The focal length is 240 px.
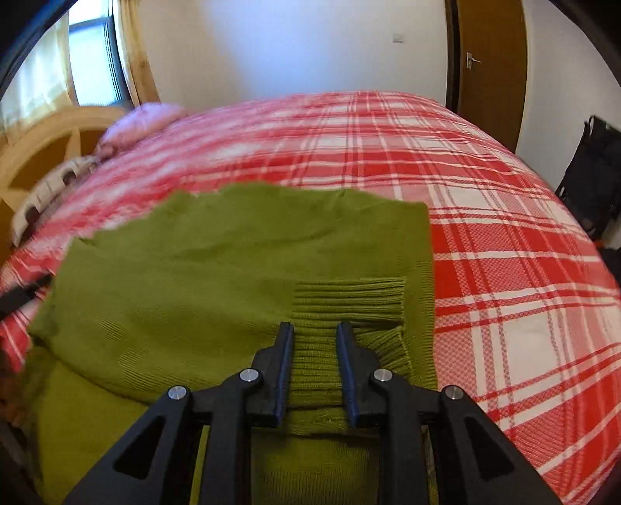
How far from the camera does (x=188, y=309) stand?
0.424ft

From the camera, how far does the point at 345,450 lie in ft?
0.269

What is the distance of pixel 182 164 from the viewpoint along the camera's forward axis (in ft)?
1.208

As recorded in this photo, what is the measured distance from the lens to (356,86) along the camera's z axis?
1539 millimetres

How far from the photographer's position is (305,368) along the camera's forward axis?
102 millimetres

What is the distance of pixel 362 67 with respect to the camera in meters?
1.405

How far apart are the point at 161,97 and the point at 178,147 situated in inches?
66.85

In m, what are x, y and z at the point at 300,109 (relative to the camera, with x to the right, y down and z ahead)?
(-0.036, -0.459, 0.587)

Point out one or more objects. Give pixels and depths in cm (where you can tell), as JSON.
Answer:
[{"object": "ribbed cuffs", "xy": [349, 303], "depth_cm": 12.2}, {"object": "olive-green knit sweater", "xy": [233, 272], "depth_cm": 15.4}, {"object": "red-and-white plaid bedspread", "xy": [505, 272], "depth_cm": 14.0}, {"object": "brown door", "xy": [489, 58]}]

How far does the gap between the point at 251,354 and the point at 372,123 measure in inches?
18.92

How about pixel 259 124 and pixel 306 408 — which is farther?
pixel 259 124

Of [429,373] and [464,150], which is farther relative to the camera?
[464,150]

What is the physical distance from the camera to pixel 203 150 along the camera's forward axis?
0.404 m

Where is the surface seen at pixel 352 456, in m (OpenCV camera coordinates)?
(0.017, 0.083, 0.080)

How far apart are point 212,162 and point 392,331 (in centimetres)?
36.5

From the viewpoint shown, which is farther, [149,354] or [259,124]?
[259,124]

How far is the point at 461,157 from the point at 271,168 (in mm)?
277

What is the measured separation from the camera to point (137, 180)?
15.59 inches
